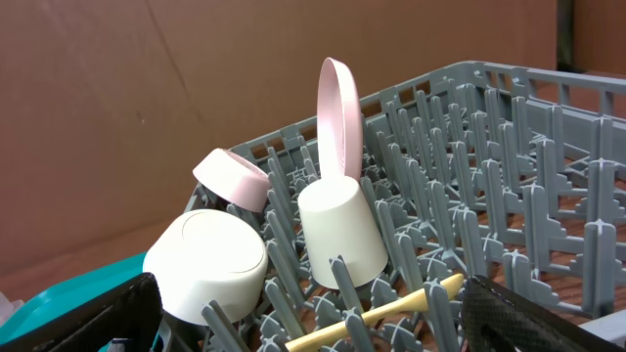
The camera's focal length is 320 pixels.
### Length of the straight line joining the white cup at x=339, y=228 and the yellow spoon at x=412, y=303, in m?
Approx. 0.081m

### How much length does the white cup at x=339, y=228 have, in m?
Approx. 0.101m

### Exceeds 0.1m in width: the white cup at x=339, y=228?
No

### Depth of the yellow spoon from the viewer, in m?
Approx. 0.247m

